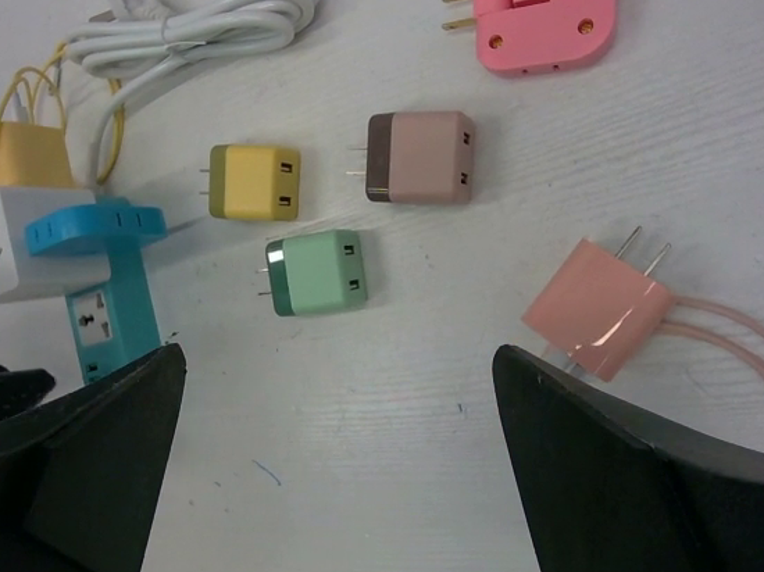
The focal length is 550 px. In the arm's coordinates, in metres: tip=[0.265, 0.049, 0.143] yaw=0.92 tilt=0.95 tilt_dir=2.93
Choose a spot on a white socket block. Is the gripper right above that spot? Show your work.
White socket block: pixel (3, 274)
Spot straight below the gripper: (481, 315)
Error right in the picture: about -0.240 m
Error up in the picture: about 0.020 m
Picture right, in the arm's axes = (cos(yaw), sin(yaw)) = (cos(0.92), sin(0.92)) = (0.606, 0.796)
Picture up, in the arm's axes = (-sin(yaw), cos(yaw)) = (-0.796, 0.606)
Move = error right * picture right + error up * picture up = -0.240 * (0.606, 0.796) + 0.020 * (-0.796, 0.606) = (-0.161, -0.179) m
New position = tip + move = (0.265, 0.049) + (-0.161, -0.179) = (0.104, -0.130) m
Distance to move = sqrt((-0.161)^2 + (-0.179)^2) = 0.241 m
Lined up (within 0.02 m)? 0.241 >= 0.02, so no
